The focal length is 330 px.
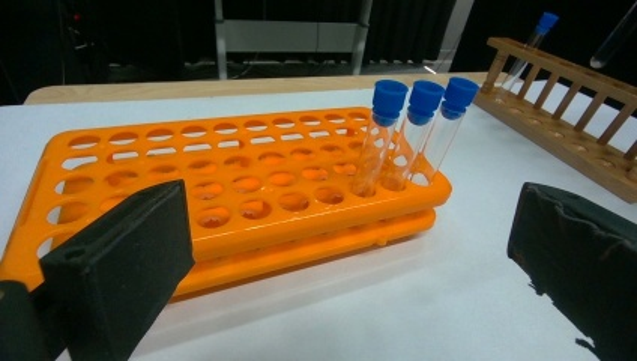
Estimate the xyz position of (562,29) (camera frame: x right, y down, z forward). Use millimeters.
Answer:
(807, -498, 1061)

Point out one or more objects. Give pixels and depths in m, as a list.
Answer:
- orange rack [226,187]: 0.190 m

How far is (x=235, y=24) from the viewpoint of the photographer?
5.057ft

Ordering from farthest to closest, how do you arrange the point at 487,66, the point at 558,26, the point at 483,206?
the point at 487,66, the point at 558,26, the point at 483,206

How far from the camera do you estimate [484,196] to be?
0.966ft

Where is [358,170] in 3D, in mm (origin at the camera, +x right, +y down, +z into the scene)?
(24, -6, 195)

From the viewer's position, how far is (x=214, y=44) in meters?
2.02

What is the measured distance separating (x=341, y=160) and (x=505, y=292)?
13.9 cm

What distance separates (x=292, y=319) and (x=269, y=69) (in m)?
2.06

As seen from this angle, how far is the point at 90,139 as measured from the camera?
216mm

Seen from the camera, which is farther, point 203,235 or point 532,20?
point 532,20

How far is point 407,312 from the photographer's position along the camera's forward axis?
0.19 m

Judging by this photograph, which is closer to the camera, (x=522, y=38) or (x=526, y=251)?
(x=526, y=251)

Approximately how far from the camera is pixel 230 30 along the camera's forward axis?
155.6 cm

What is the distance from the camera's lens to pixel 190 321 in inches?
6.82

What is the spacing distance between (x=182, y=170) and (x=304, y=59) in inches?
85.83

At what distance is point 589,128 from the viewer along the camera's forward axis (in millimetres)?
443

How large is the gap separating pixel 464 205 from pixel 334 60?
2.18 meters
